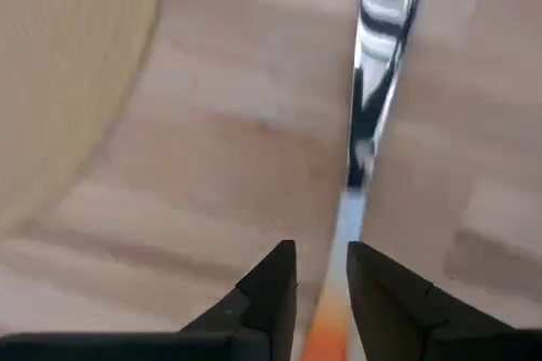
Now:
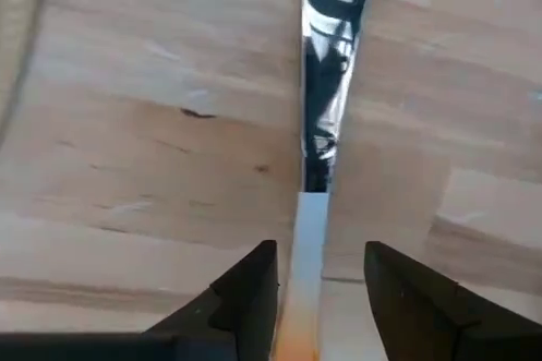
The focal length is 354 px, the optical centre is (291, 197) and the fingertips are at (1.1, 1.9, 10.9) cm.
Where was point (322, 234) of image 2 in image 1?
[358, 233]
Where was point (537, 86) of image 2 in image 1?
out of view
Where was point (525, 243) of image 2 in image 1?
out of view
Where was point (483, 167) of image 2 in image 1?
[505, 183]
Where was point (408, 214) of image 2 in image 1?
[435, 223]
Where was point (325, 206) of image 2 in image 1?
[361, 209]
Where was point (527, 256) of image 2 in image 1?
out of view
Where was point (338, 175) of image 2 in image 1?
[376, 184]
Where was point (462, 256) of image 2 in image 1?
[486, 265]
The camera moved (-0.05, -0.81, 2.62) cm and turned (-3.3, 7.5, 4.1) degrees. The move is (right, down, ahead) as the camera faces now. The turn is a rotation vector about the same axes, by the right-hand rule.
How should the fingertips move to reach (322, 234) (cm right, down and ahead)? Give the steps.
Same point in image 1: (358, 233)
Lens distortion: small
Without the rotation = (358, 233) rotated by (3.3, -7.5, -4.1) degrees = (312, 209)
Shift in y = 209 - 234 = -25 px
Pixels from centre = 209 - 197 = 12 px
Depth = (focal length * move down - pixels from centre * move ahead) / shift = (354 * (-0.81) - 12 * 2.62) / (-25) = (-286.74 - 31.44) / (-25) = -318.18 / (-25) = 12.7 cm
Right of the camera = (x - centre x) * depth / focal length = (322 - 291) * 12.7 / 354 = 1.1 cm
Down from the camera = (y - centre y) * depth / focal length = (234 - 197) * 12.7 / 354 = 1.3 cm
Offset = (right, down, depth) - fingertips = (1.1, 1.3, 12.7) - (1.1, 1.9, 10.9) = (0.0, -0.6, 1.8) cm
Is that point where the fingertips would close? no
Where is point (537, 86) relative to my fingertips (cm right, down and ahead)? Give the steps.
Same point in image 1: out of view, so can't triangulate
Estimated depth ≈ 11.1 cm
Right of the camera = (x - centre x) * depth / focal length = (537 - 291) * 11.1 / 354 = 7.7 cm
Down from the camera = (y - centre y) * depth / focal length = (86 - 197) * 11.1 / 354 = -3.5 cm
Offset = (right, down, depth) - fingertips = (7.7, -3.5, 11.1) - (1.1, 1.9, 10.9) = (6.6, -5.4, 0.2) cm
Is that point where the fingertips would close? no
